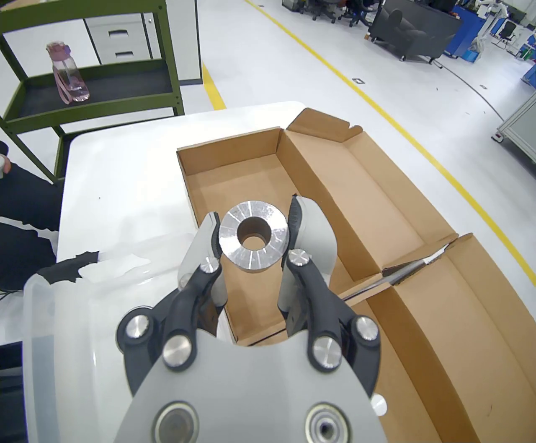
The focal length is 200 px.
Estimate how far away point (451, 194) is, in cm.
125.8
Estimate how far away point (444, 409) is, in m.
0.211
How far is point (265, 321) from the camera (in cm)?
28.2
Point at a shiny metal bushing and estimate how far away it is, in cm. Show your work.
Location: (233, 226)
Edge pixels: (229, 210), (279, 259)
Size in the image = √((279 − 229)² + (259 − 210)²) = 70 px
Physical size ≈ 4.0 cm
Depth = focal length × physical size / size in the image = 200 × 4.0 / 70 = 11.4 cm
